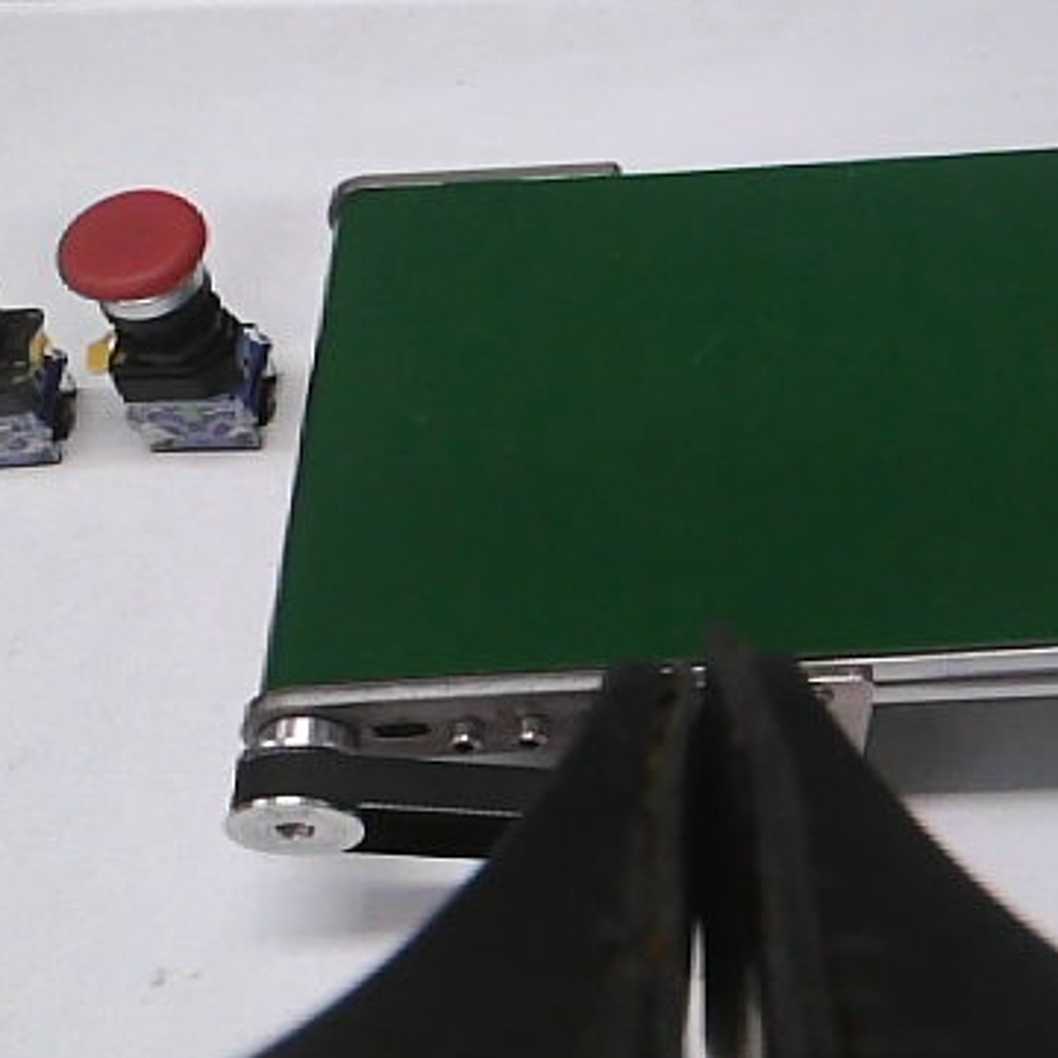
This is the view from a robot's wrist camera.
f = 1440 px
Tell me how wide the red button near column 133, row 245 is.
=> roughly 1.4 inches
